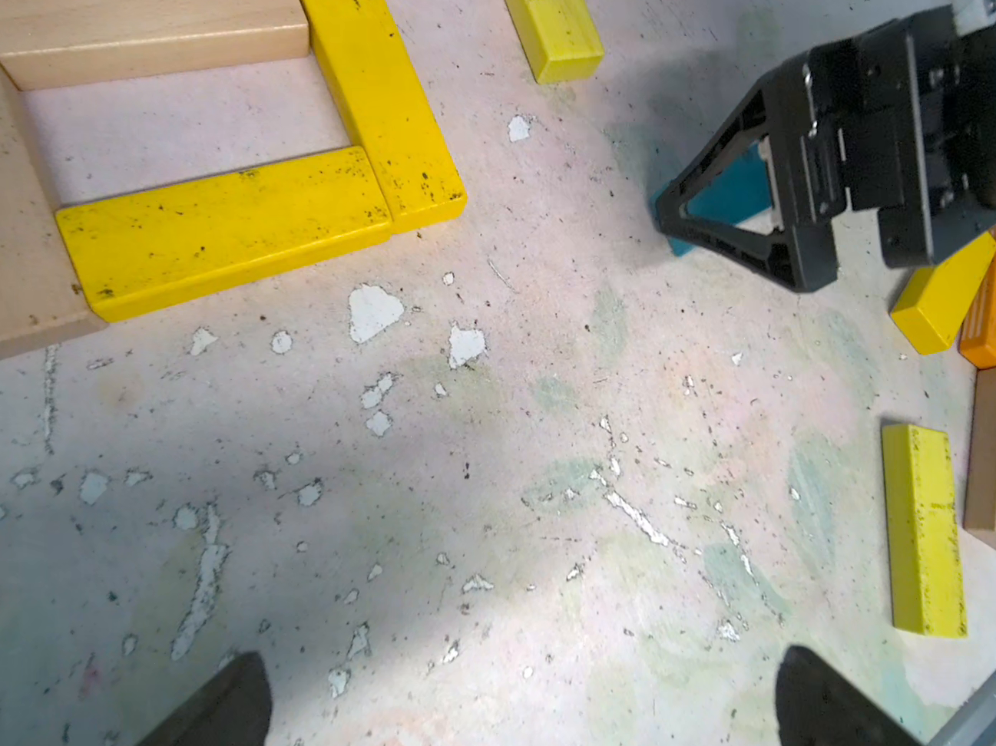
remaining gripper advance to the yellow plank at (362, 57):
15 cm
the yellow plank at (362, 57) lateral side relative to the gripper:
left
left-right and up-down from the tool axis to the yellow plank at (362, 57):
6 cm left and 10 cm up
